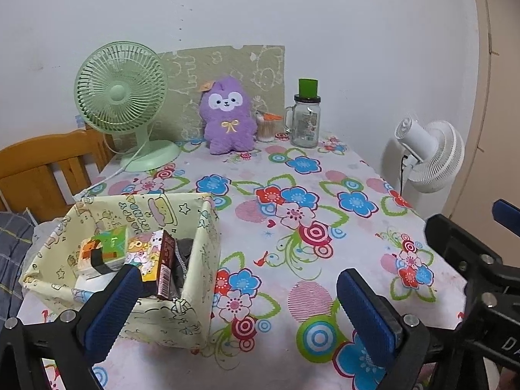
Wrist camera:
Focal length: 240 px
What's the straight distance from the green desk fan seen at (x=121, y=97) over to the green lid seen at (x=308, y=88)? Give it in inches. 18 in
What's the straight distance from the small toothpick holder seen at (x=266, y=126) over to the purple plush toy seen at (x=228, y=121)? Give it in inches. 5 in
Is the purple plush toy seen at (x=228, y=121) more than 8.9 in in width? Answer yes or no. No
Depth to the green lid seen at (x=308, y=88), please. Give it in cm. 54 cm
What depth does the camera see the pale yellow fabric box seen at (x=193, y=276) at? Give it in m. 0.18 m
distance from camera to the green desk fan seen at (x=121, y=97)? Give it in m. 0.41 m
